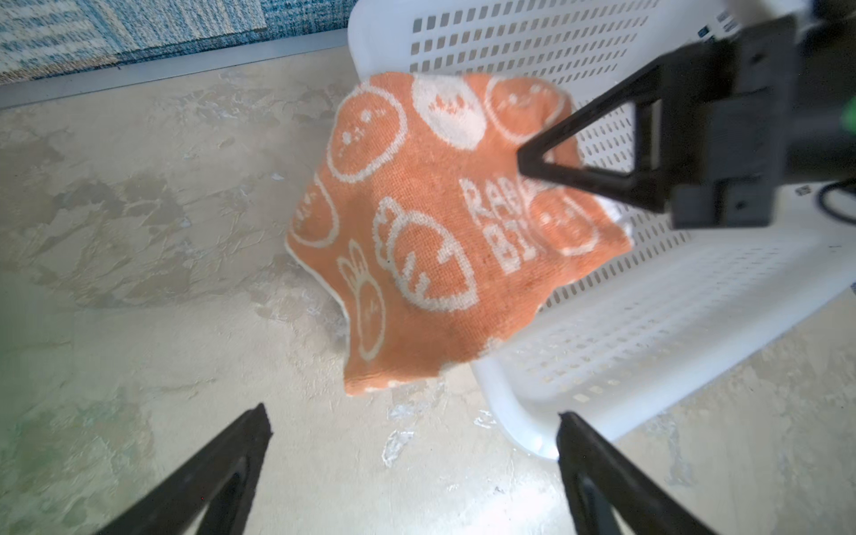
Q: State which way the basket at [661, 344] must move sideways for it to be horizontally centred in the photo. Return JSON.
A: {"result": "left"}
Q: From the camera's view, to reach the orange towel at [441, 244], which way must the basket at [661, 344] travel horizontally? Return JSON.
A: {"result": "left"}
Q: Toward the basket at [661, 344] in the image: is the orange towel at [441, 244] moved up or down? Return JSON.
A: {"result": "down"}
